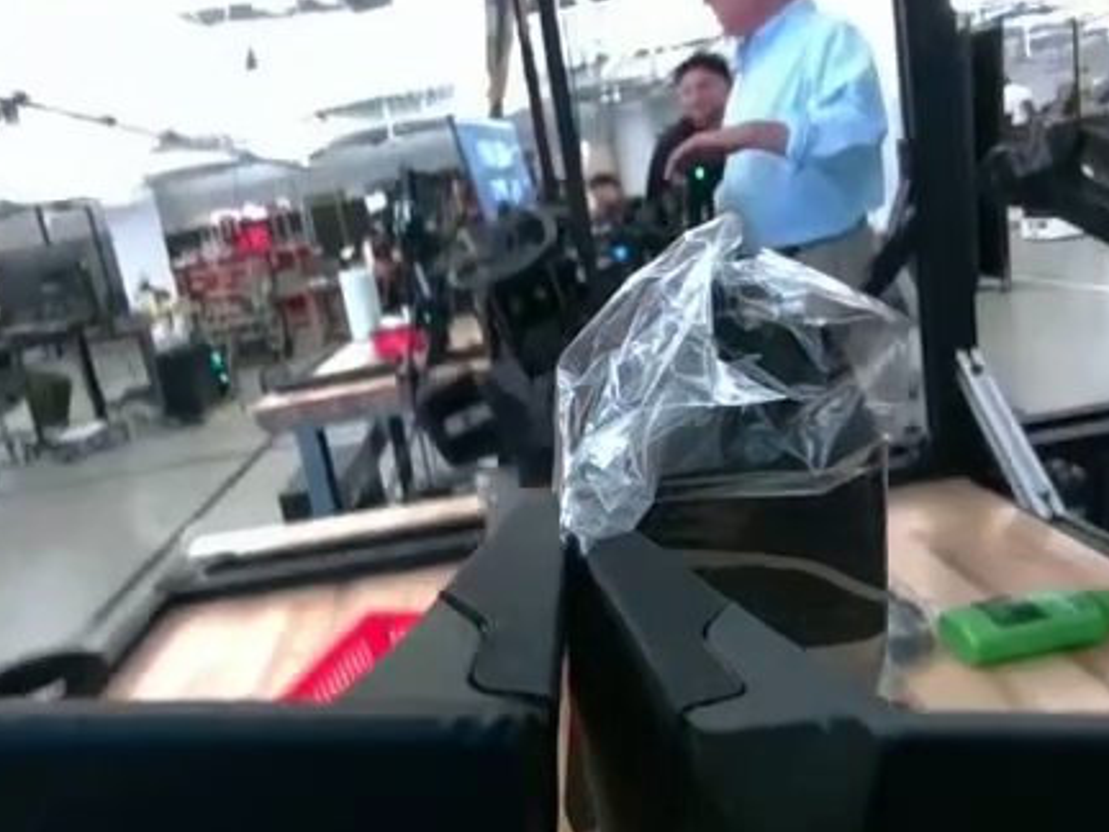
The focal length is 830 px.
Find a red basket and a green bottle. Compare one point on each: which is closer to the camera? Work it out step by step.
Red basket: pixel (350, 648), depth: about 53.9 cm
Green bottle: pixel (999, 630), depth: about 46.7 cm
Depths: 46.7 < 53.9
Closer: green bottle
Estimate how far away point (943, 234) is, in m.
0.699
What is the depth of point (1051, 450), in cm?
72.9
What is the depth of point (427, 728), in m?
0.035
